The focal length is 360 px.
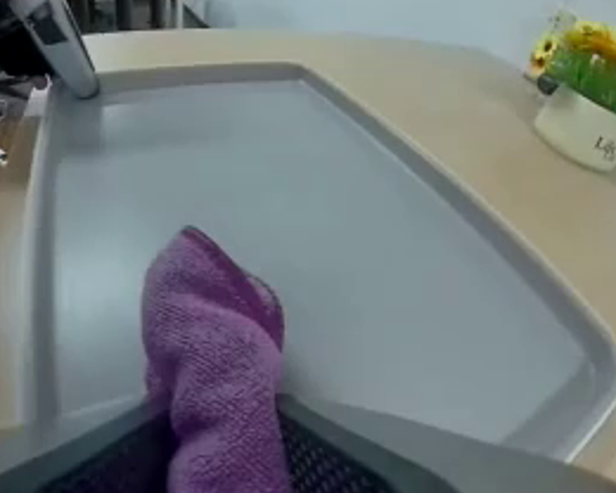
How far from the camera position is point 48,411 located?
0.10 m

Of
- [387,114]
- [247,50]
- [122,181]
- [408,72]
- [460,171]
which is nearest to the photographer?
[122,181]

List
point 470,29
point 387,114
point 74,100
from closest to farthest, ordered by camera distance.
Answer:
point 74,100, point 387,114, point 470,29

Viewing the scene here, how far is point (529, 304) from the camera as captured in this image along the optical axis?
19.6 cm

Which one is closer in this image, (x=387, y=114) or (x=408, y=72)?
(x=387, y=114)

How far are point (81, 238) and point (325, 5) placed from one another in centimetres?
163.3

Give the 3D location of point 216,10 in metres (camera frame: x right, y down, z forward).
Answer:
(-0.690, -1.968, 2.541)

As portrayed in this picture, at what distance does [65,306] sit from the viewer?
13.3 cm

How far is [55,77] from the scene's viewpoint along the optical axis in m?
0.23

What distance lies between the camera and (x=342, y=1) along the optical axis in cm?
129.0

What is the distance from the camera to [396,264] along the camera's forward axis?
0.651 feet

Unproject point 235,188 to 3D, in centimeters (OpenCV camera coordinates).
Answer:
(-4.4, -3.6, 21.6)

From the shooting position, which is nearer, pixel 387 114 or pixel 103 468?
pixel 103 468

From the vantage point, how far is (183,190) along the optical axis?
0.20 m

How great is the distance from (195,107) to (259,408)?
0.875 feet

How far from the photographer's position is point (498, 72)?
0.70 m

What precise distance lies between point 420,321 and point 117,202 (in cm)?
17.5

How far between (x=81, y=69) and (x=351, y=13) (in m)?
1.34

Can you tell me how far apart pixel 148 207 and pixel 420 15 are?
117.4 cm

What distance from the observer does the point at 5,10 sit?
0.18 meters

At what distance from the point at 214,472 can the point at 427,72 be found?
627 mm

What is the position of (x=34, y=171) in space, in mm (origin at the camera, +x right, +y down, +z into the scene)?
(-151, -41, 159)

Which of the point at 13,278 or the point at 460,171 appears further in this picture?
the point at 460,171
